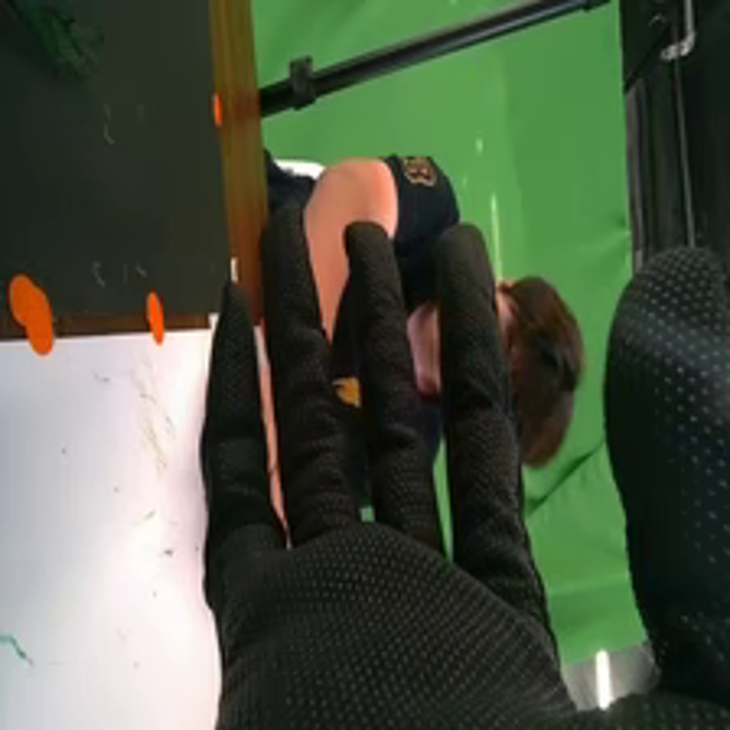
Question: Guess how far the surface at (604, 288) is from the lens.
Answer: Roughly 129.8 cm from the viewpoint.

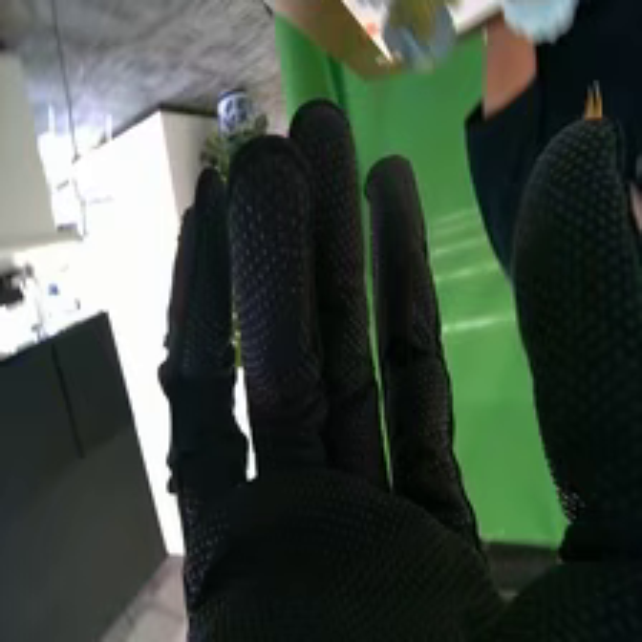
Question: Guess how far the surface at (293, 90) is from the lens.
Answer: Roughly 136.0 cm from the viewpoint.

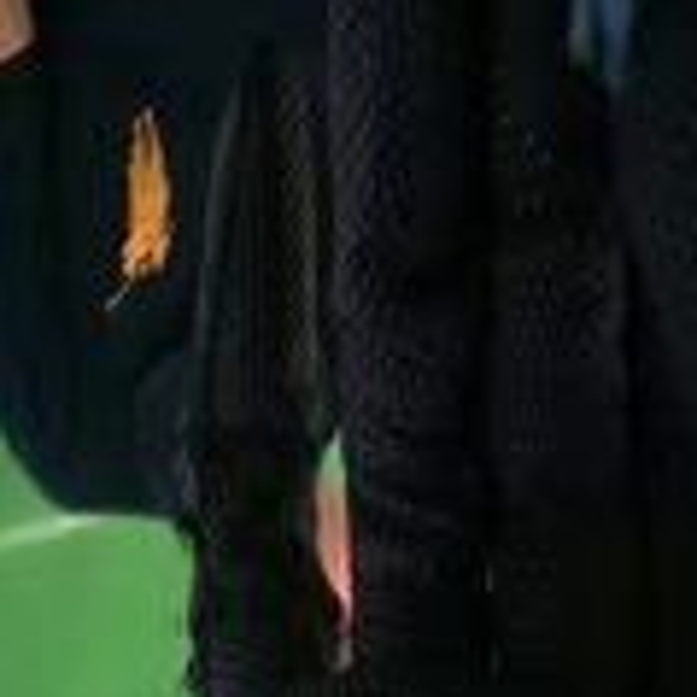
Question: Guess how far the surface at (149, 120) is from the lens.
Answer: Roughly 65.6 cm from the viewpoint.

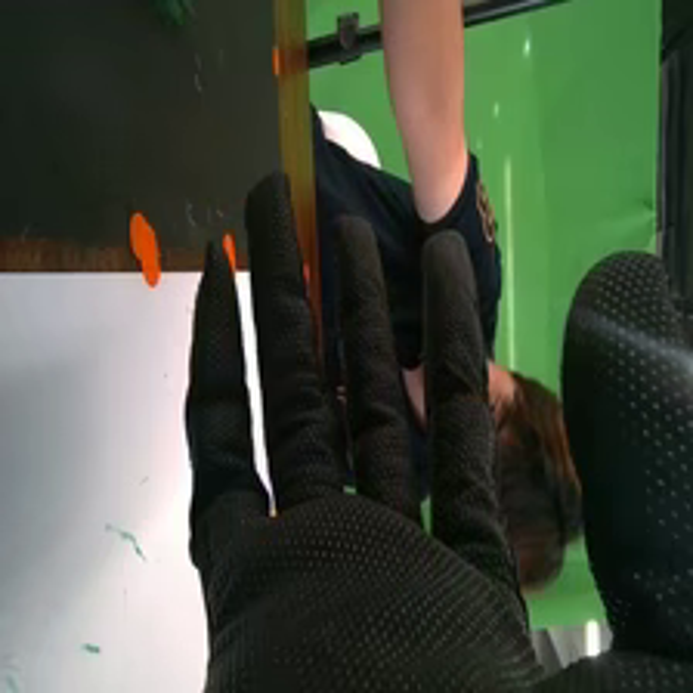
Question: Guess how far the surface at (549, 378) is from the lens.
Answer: Roughly 129.0 cm from the viewpoint.

